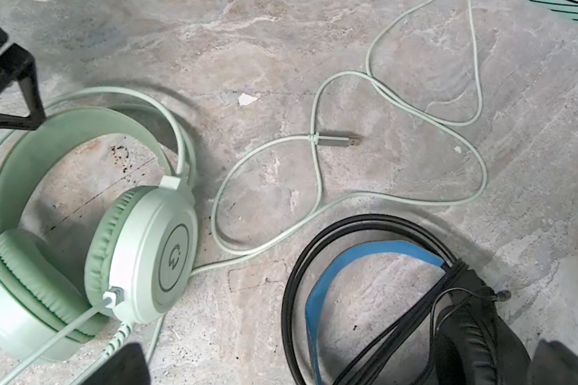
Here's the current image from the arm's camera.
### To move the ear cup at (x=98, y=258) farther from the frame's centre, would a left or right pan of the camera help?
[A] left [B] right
B

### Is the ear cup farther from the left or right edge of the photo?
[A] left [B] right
B

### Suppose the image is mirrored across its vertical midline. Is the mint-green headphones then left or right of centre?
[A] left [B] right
B

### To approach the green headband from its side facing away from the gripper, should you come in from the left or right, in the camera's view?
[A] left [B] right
A

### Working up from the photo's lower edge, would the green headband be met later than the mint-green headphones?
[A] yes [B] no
A

